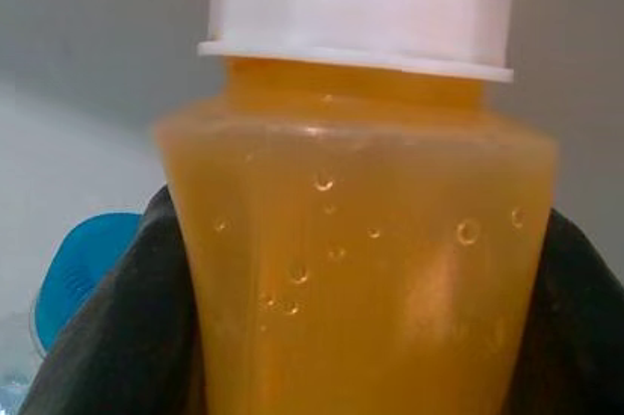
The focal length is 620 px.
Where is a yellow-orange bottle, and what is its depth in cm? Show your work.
Position in the image: (351, 414)
Opposite edges: (186, 241), (540, 241)
Apparent span = 540 - 186 = 354 px
Real span: about 3.6 cm
Depth = focal length * real span / apparent span = 620 * 3.6 / 354 = 6.3 cm
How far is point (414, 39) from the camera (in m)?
0.062
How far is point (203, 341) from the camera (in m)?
0.062
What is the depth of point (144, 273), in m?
0.062
